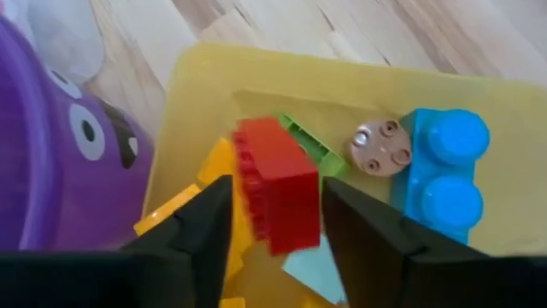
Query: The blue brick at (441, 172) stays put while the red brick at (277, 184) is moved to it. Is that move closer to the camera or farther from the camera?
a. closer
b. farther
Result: b
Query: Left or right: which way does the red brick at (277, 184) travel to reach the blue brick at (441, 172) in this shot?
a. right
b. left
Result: a
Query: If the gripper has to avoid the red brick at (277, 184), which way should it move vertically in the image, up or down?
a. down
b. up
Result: a
